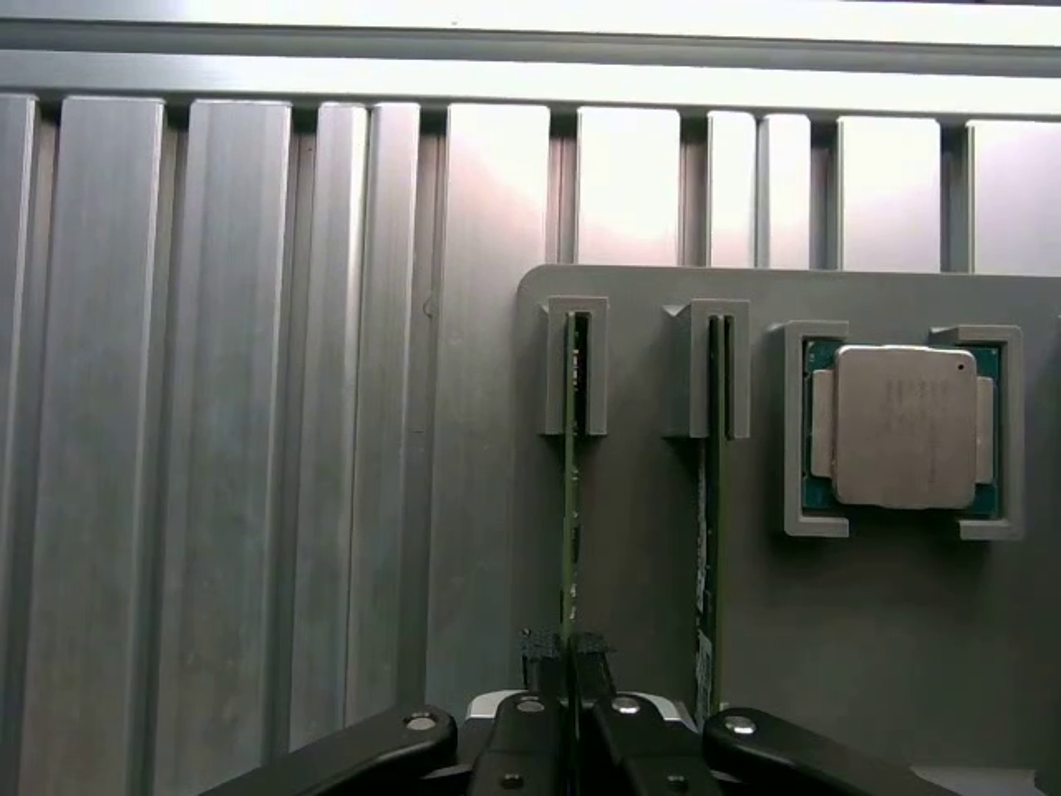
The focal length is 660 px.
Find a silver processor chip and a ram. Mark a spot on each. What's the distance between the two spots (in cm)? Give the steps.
Silver processor chip: at (904, 427), depth ≈ 17.1 cm
Ram: at (569, 496), depth ≈ 17.2 cm
Offset across the image ≈ 9.0 cm
Depth offset = 17.2 − 17.1 = 0.1 cm
Total distance = √(offset across the image² + depth offset²) = √(9.0² + 0.1²) = 9.0 cm
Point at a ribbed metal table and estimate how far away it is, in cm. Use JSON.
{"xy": [251, 415], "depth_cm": 19.2}
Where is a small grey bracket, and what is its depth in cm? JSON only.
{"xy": [576, 364], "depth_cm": 16.7}
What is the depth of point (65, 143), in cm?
19.7
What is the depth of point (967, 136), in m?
0.199
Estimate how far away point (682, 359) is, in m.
0.174
